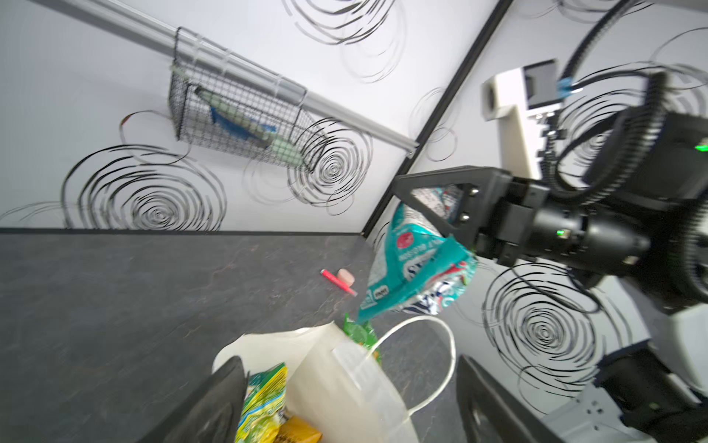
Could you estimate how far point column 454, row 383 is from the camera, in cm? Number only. 71
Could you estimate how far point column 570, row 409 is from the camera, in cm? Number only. 39
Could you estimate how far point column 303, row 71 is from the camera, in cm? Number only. 60
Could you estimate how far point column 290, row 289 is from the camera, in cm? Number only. 68
